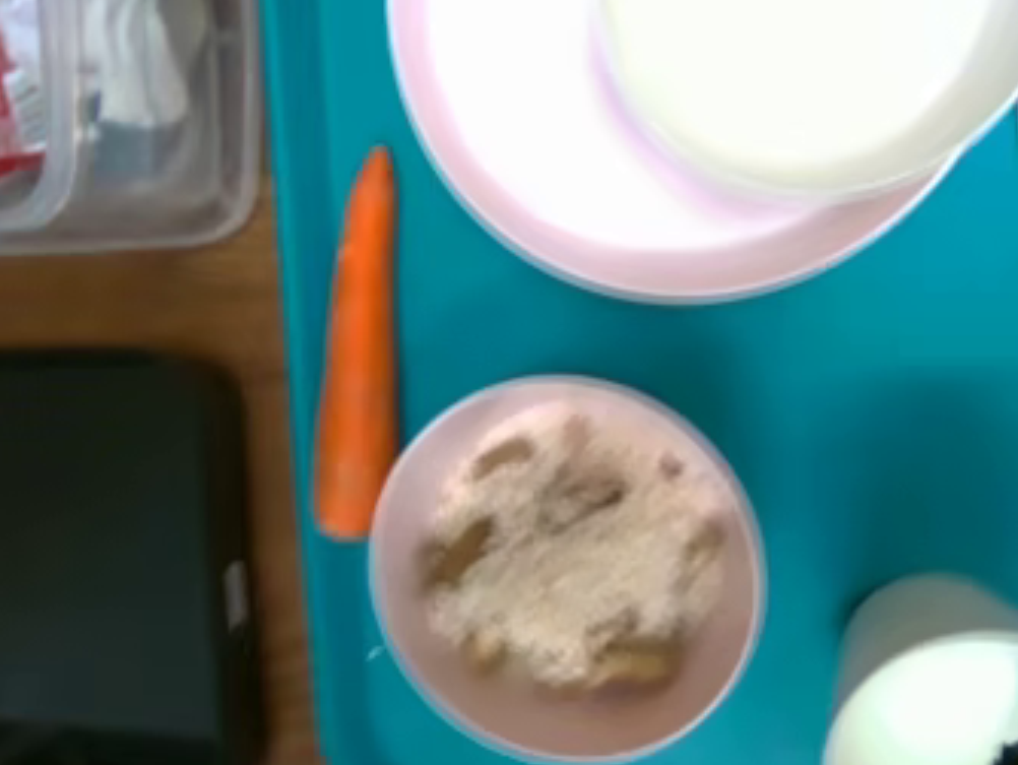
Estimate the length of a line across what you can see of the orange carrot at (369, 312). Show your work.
Physical size ≈ 12.9 cm
Edges: (347, 539), (386, 151)
Size in pixels = √((386 - 347)² + (539 - 151)²) = 390 px
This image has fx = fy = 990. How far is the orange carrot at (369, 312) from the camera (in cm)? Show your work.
Distance = focal length × physical size / size in pixels = 990 × 12.9 / 390 = 32.7 cm
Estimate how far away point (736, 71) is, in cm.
27.1
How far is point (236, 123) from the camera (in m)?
0.342
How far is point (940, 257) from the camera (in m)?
0.301
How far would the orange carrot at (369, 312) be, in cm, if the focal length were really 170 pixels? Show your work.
Distance = focal length × physical size / size in pixels = 170 × 12.9 / 390 = 5.6 cm
